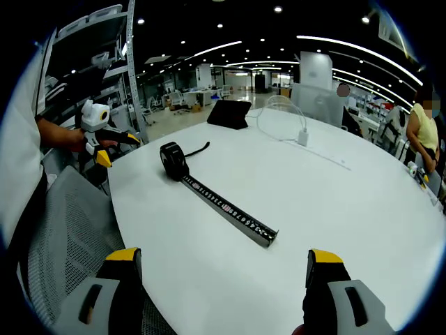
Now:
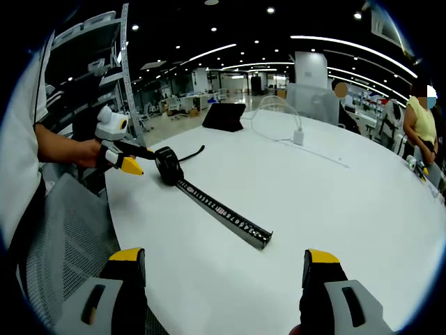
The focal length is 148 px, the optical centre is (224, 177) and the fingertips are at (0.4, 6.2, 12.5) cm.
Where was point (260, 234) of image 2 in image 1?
[266, 232]
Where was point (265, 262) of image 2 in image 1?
[269, 260]
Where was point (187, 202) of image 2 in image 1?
[193, 198]
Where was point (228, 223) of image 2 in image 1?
[234, 221]
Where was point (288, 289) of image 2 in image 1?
[292, 288]
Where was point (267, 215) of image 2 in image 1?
[272, 214]
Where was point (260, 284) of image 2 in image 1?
[264, 282]
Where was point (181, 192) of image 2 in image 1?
[186, 188]
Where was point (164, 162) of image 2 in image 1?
[170, 157]
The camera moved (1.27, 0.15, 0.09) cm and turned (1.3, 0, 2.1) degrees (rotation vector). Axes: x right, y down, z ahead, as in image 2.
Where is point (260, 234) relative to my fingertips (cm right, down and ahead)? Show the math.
Same point in image 1: (266, 232)
Lens distortion: small
Corrected for the turn = (266, 232) rotated by (-1.3, 0, -2.1) degrees = (268, 234)
Shift in x = 268 - 260 = 8 px, too small to triangulate
Estimated depth ≈ 20.8 cm
Right of the camera ≈ 5.5 cm
Down from the camera ≈ 8.5 cm
Offset = (right, down, depth) - fingertips = (5.5, 8.5, 20.8) - (0.4, 6.2, 12.5) = (5.1, 2.3, 8.3) cm
Between the fingers? no
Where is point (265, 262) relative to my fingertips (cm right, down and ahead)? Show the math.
Same point in image 1: (269, 260)
Lens distortion: too large to triangulate
Estimated depth ≈ 18.1 cm
Right of the camera ≈ 5.8 cm
Down from the camera ≈ 12.0 cm
Offset = (right, down, depth) - fingertips = (5.8, 12.0, 18.1) - (0.4, 6.2, 12.5) = (5.4, 5.8, 5.6) cm
Between the fingers? no
